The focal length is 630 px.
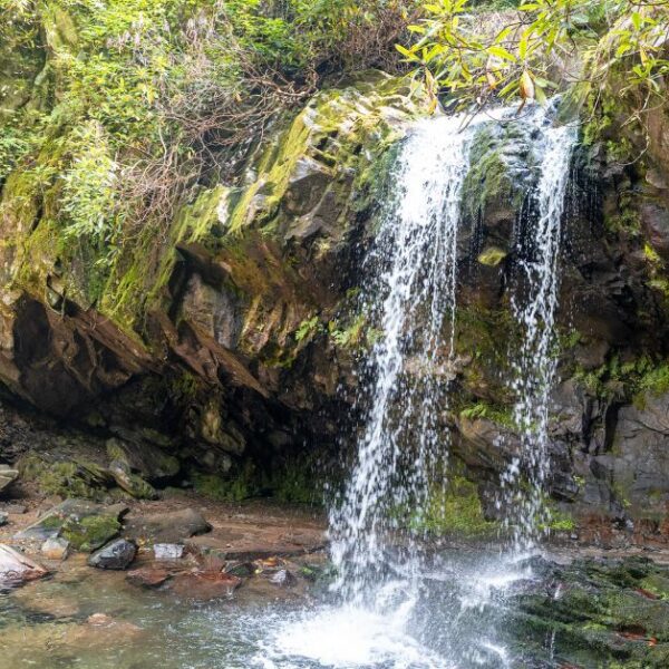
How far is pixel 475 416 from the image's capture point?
703cm

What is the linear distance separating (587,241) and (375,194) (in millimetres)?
2292

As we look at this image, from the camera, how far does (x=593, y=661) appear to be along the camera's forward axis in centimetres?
443

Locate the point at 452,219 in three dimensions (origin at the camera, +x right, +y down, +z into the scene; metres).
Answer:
(1.23, -1.21, 6.61)

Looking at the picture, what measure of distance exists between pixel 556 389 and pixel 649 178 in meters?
2.35

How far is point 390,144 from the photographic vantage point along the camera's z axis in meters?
7.17

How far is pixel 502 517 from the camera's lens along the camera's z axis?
23.2 feet

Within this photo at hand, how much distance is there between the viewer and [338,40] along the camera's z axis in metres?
9.05

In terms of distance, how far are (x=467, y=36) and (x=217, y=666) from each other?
18.0 ft

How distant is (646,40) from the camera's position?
4.54 m

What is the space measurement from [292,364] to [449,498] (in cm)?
256

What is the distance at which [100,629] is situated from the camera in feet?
17.1

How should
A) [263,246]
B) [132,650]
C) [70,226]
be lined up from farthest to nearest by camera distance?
[70,226], [263,246], [132,650]

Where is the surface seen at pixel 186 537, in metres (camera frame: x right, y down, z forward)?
(-1.75, 2.42, 7.52)

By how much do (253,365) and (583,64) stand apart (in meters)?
5.10

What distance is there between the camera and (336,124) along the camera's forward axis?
7.43 metres

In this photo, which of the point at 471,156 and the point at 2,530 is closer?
the point at 471,156

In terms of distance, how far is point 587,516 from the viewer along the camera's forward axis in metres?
6.47

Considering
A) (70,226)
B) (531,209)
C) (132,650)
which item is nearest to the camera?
(132,650)

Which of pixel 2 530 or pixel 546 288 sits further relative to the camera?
pixel 2 530

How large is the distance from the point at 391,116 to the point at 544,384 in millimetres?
3613

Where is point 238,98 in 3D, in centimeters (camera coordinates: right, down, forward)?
(-134, -328, 879)

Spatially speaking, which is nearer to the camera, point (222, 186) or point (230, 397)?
point (222, 186)
